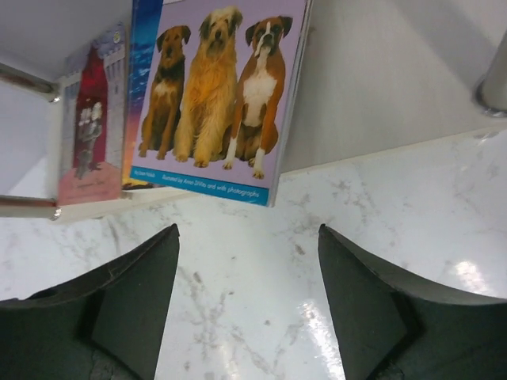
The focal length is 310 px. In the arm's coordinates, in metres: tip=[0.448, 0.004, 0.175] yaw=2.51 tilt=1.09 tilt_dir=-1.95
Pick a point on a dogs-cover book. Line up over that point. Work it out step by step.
Dogs-cover book: pixel (215, 65)
Going straight down, the gripper lands at: (323, 238)
Gap right in the image: about -0.054 m
Gap up in the image: about 0.133 m
Image right, in the arm's axes = (cos(yaw), sin(yaw)) = (cos(2.51), sin(2.51)) = (-0.807, 0.590)
Image up, in the arm's axes = (-sin(yaw), cos(yaw)) = (-0.590, -0.807)
Move = gap right * image right + gap up * image up = -0.054 * (-0.807, 0.590) + 0.133 * (-0.590, -0.807) = (-0.035, -0.139) m
New position = tip + move = (0.448, 0.004) + (-0.035, -0.139) = (0.413, -0.135) m
Length of the move = sqrt((-0.035)^2 + (-0.139)^2) = 0.143 m
Lined up already (within 0.02 m)? 0.143 >= 0.02, so no
